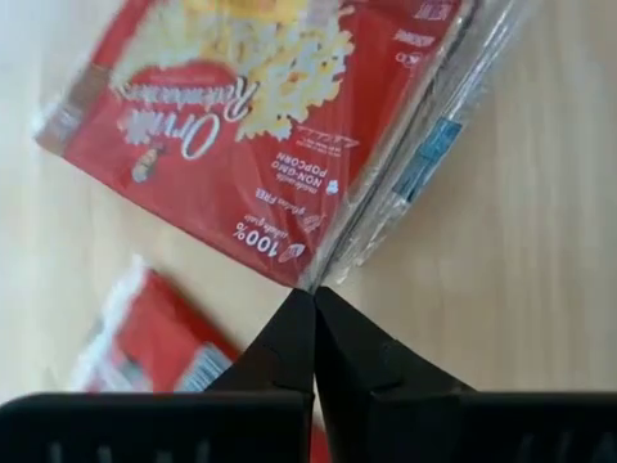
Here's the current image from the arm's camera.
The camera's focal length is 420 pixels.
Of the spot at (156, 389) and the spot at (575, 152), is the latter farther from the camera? No
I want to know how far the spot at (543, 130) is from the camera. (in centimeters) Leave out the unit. 13.3
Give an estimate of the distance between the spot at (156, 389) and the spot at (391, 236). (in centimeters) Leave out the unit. 11.6
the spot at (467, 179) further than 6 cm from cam Yes
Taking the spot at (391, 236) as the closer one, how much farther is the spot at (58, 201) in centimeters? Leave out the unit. 7.6
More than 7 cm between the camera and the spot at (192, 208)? Yes
